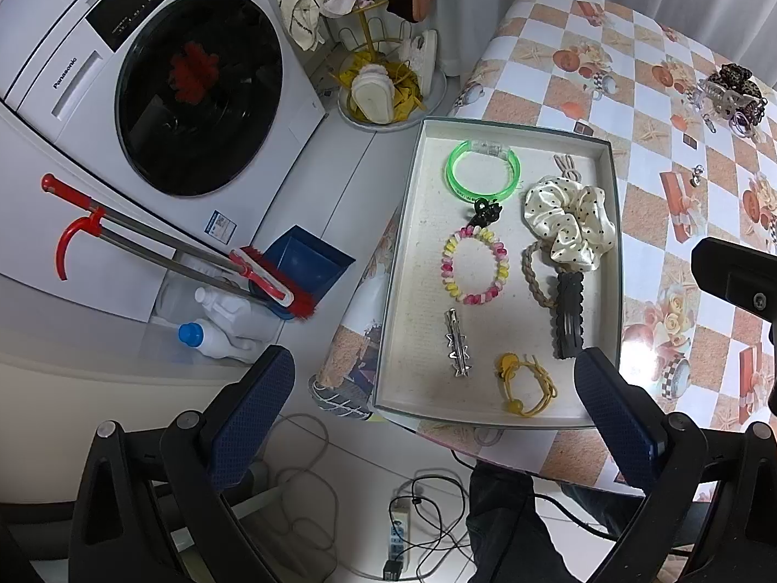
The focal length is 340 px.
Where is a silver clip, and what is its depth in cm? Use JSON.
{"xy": [457, 343], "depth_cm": 29.6}
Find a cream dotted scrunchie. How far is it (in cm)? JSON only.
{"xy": [572, 217], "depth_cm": 29.5}
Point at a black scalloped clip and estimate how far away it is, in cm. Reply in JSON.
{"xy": [569, 316], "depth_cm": 29.0}
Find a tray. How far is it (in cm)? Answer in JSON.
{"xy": [605, 261], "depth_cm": 31.0}
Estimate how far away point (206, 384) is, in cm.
54.8
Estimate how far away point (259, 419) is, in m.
0.076
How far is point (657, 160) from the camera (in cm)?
35.2
